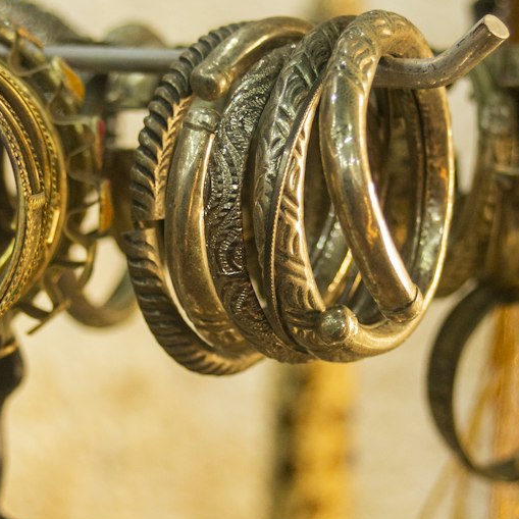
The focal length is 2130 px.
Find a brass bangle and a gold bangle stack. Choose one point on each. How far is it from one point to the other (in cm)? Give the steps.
Brass bangle: pixel (156, 213), depth ≈ 40.8 cm
Gold bangle stack: pixel (290, 195), depth ≈ 38.7 cm
Offset across the image ≈ 2.6 cm
Depth offset = 40.8 - 38.7 = 2.1 cm
Distance = √(offset across the image² + depth offset²) = √(2.6² + 2.1²) = 3.3 cm
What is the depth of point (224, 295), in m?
0.406
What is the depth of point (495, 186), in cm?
44.8
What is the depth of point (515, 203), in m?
0.451
